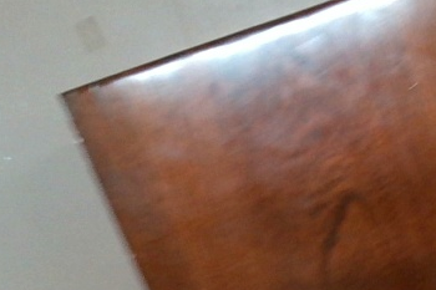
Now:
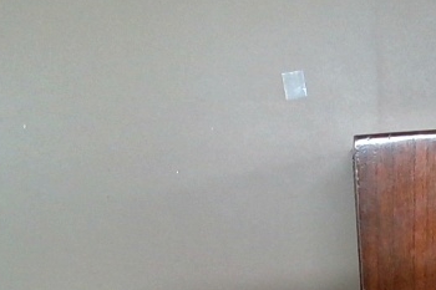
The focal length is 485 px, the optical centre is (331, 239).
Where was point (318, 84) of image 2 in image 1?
[116, 27]
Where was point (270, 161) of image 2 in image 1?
hidden
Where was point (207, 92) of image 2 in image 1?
[7, 66]
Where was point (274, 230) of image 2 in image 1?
hidden
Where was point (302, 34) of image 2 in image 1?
out of view
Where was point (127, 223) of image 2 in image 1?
out of view
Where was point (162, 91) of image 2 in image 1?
out of view
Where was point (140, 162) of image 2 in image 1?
out of view
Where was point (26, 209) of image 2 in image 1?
out of view
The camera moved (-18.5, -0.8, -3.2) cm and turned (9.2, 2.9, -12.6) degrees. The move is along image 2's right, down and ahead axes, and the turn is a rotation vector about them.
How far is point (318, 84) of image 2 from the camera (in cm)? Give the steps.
Same point in image 1: (116, 27)
Lens distortion: small
Without the rotation = (116, 27) rotated by (-9.2, -2.9, 12.6) degrees = (142, 69)
Parallax in x = 142 - 318 = -176 px
Pixels from centre = 142 - 331 = -189 px
Depth = (focal length * move right - pixels from centre * move ahead) / parallax = (485 * (-18.5) - (-189) * (-3.2)) / (-176) = (-8972.5 - 604.8) / (-176) = -9577.3 / (-176) = 54.4 cm
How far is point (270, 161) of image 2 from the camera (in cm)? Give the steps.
Same point in image 1: hidden, so can't triangulate
Depth by eye ~ 55.0 cm
